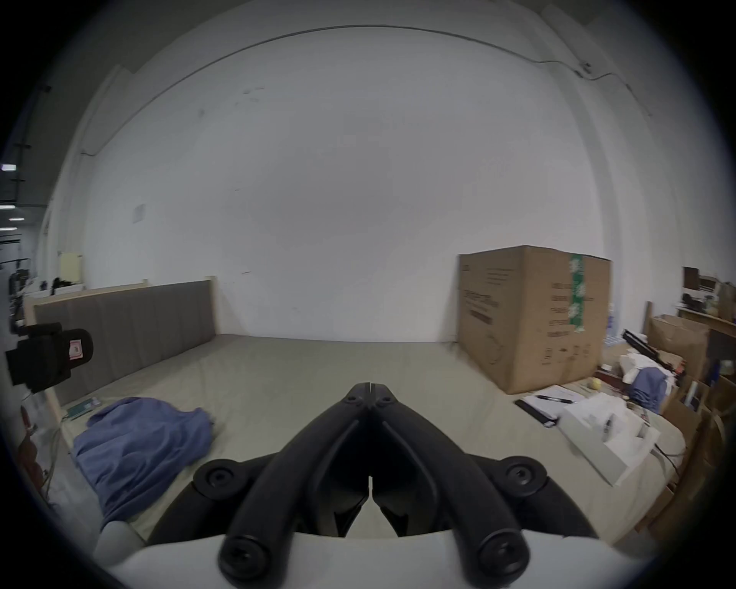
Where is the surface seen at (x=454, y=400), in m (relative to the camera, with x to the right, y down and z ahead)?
(0.268, 0.330, 0.595)

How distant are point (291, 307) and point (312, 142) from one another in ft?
3.328

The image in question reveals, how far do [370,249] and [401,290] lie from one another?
0.280 meters

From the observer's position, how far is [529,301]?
55.6cm

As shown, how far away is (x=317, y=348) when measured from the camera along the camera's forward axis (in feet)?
3.483

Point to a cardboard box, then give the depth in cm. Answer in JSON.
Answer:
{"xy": [533, 315], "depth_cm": 55.8}

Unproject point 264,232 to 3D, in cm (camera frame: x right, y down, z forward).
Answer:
(-61.7, -37.2, 117.4)

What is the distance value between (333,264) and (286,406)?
31.40 inches

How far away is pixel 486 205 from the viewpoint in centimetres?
109.6

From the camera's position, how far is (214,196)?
114.4 centimetres

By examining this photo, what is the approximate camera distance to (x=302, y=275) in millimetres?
1196

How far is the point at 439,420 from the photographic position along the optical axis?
0.509m

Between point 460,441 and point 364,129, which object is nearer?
point 460,441

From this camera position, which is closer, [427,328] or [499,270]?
[499,270]

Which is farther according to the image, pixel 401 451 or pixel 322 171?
pixel 322 171

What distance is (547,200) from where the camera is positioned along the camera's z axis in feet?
3.441

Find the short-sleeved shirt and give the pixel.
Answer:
[138,443]

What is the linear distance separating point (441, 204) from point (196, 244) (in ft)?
5.283

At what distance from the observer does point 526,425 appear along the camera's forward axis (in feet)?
1.374
